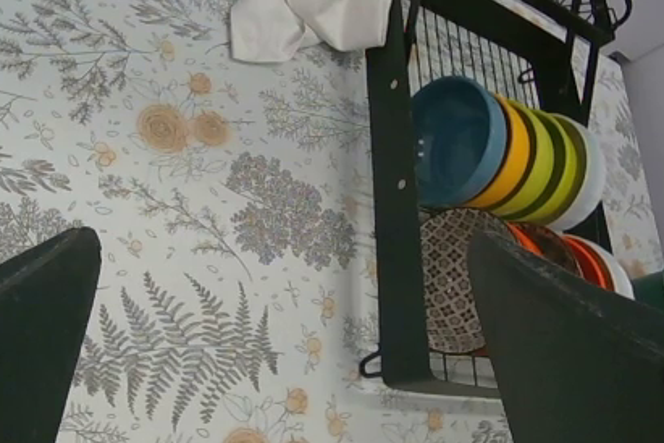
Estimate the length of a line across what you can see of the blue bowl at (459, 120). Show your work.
True size ≈ 11.1 cm
Opposite edges: (458, 76), (464, 202)
Size in the image = √((464 − 458)² + (202 − 76)²) = 126 px
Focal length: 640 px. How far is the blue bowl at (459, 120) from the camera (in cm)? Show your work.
Depth = focal length × true size ÷ size in the image = 640 × 11.1 ÷ 126 = 56.4 cm
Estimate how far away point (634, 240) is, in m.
0.817
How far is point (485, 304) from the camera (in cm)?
13.9
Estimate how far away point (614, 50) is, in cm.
99.8
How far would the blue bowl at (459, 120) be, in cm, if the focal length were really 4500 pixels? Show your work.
Depth = focal length × true size ÷ size in the image = 4500 × 11.1 ÷ 126 = 396.4 cm
